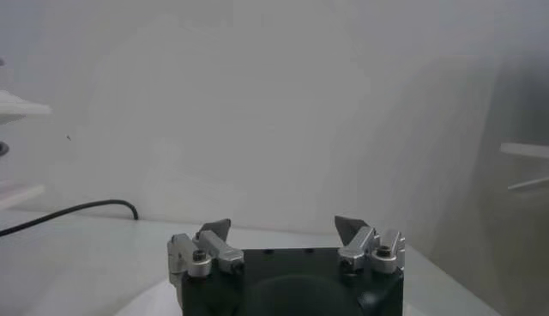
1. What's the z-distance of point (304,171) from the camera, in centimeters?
52.2 centimeters
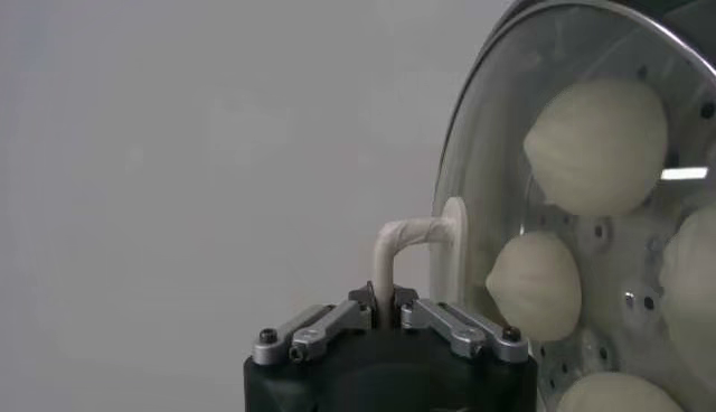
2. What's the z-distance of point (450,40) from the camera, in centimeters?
48.2 centimeters
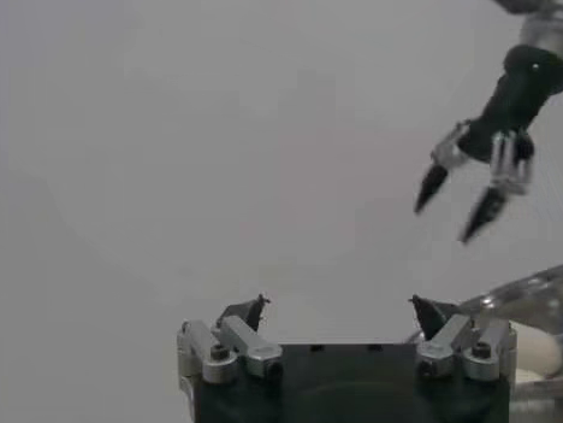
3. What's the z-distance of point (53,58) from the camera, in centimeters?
65.3 centimeters
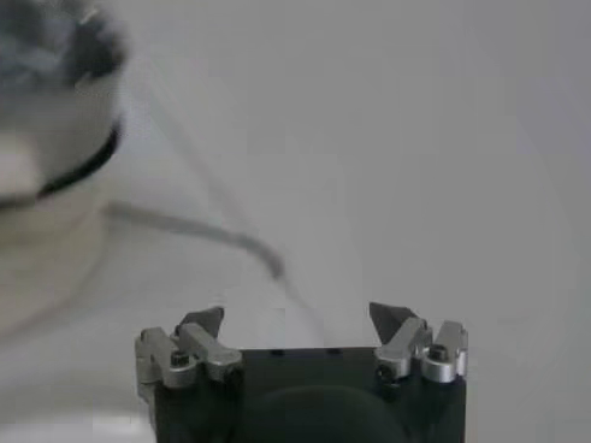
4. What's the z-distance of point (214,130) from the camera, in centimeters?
56.8 centimeters
